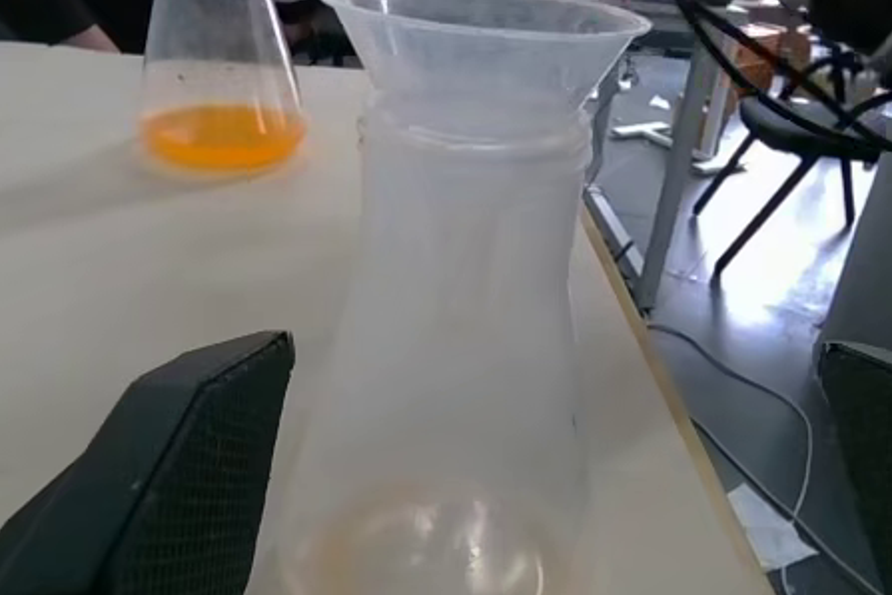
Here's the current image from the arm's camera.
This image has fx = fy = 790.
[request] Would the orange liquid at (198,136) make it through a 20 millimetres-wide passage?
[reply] no
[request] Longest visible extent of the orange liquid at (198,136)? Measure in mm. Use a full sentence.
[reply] The span of the orange liquid at (198,136) along its longest direction is 81 millimetres.
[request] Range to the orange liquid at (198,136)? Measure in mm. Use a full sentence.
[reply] From where the picture was taken, the orange liquid at (198,136) is about 405 millimetres away.
